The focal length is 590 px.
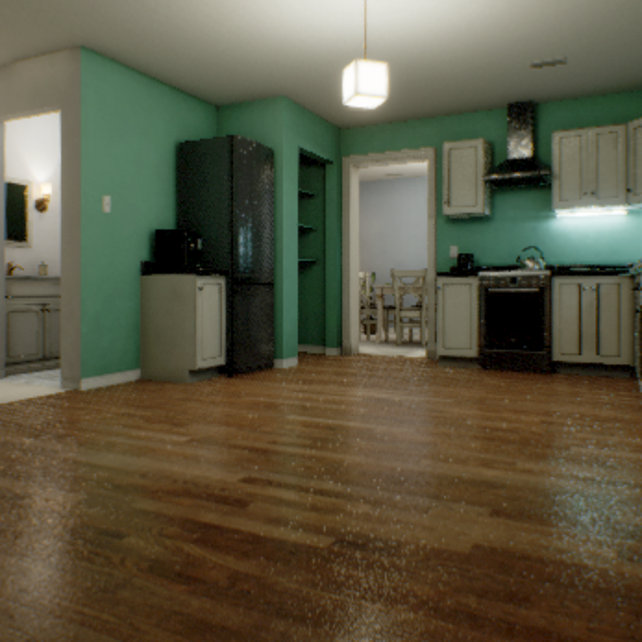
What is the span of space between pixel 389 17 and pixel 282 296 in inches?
101

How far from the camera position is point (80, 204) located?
4.24 meters

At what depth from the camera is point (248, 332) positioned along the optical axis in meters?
5.05

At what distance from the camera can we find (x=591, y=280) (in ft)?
16.3

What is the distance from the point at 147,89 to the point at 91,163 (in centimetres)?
93

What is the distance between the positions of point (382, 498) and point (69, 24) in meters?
3.64

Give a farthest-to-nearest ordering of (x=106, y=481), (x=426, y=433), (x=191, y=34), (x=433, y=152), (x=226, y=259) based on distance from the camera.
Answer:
1. (x=433, y=152)
2. (x=226, y=259)
3. (x=191, y=34)
4. (x=426, y=433)
5. (x=106, y=481)

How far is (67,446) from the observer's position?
281 centimetres

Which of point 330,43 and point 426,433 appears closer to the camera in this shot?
point 426,433

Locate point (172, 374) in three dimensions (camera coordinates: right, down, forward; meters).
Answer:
(-1.17, 0.41, 4.69)

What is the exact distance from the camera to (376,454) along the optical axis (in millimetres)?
2707

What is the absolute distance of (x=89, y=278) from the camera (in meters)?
4.32

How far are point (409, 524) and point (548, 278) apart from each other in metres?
3.72

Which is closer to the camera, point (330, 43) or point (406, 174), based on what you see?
point (330, 43)

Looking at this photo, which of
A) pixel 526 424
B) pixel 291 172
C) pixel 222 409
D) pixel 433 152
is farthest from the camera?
pixel 433 152

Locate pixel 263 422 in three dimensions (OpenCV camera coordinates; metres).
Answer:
(-0.32, 0.55, 3.31)

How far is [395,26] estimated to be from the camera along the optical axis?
3881 millimetres

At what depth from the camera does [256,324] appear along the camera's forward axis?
5143 mm

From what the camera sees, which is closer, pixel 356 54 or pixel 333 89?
pixel 356 54

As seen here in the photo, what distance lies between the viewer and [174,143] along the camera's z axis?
5.11 metres

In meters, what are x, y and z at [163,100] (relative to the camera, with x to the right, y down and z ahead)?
(-1.35, -1.90, 4.96)

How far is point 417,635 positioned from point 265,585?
406mm

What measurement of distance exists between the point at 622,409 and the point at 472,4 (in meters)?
2.66
